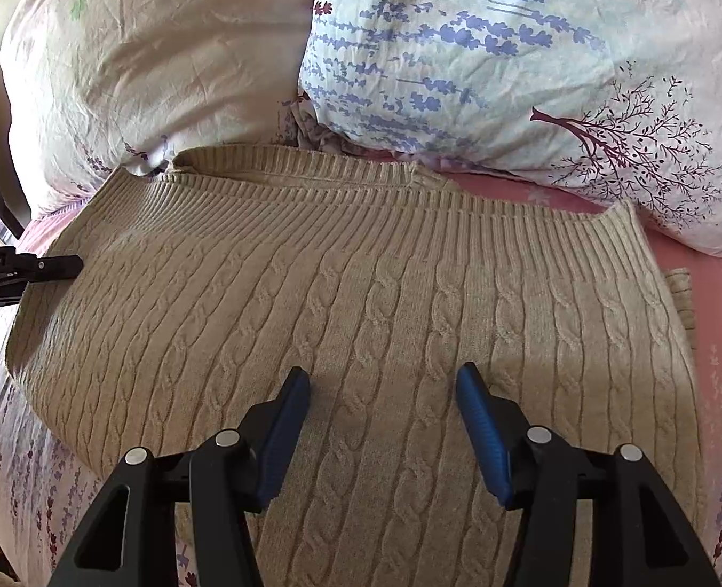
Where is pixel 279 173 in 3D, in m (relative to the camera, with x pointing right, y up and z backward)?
(-0.060, 0.087, -0.224)

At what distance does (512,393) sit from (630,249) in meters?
0.109

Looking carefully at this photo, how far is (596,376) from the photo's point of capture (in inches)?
4.26

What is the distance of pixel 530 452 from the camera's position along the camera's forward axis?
0.065 metres

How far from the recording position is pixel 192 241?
18.1cm

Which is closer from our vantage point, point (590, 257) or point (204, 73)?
point (590, 257)

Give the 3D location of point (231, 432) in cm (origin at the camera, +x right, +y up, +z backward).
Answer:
(-3.5, -3.6, -7.7)

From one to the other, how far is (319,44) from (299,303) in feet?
0.495

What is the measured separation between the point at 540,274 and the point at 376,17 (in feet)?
0.515

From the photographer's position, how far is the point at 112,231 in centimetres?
19.9

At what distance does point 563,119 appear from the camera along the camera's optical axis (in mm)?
129

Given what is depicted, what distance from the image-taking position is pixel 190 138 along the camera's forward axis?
0.676 feet

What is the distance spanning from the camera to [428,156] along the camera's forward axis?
0.195m

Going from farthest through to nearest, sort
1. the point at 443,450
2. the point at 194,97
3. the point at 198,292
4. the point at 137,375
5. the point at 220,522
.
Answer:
the point at 194,97, the point at 198,292, the point at 137,375, the point at 443,450, the point at 220,522

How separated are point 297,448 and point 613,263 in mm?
172

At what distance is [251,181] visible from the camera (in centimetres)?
22.9

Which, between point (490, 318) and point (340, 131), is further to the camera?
point (340, 131)

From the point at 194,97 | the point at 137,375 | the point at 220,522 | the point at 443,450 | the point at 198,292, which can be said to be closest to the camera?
the point at 220,522

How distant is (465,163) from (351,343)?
0.448 ft

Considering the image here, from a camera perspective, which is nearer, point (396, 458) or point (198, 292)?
point (396, 458)

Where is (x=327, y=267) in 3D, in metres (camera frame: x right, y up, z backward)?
(-0.016, 0.012, -0.156)

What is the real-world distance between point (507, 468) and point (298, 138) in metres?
0.235

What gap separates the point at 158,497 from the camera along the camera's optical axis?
0.184 ft
